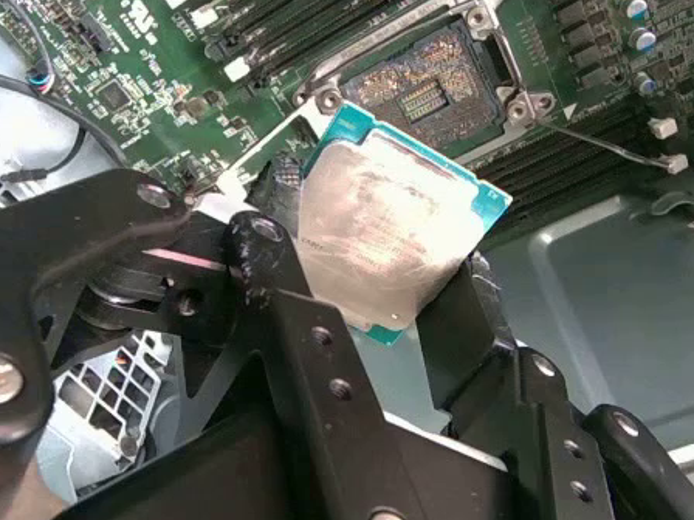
need distance the spot at (477, 290) to the spot at (237, 140)
In centimetres, please. Return JSON.
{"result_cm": 18.5}
Which is further off, the spot at (484, 64) or the spot at (477, 290)? Return JSON.
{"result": "spot at (484, 64)"}
Assess if the spot at (10, 294) is at a larger distance from the camera than the spot at (662, 251). Return JSON.
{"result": false}
In three-dimensional space, how far apart are the spot at (10, 294) and the spot at (191, 443) in centimetres? Return JSON.
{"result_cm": 2.7}
Answer this for the image: the spot at (191, 443) closer to the camera than the spot at (219, 22)? Return JSON.
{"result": true}
Can you tell how far the spot at (237, 140) is from the camera in centimetres? Return JSON.
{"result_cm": 29.2}
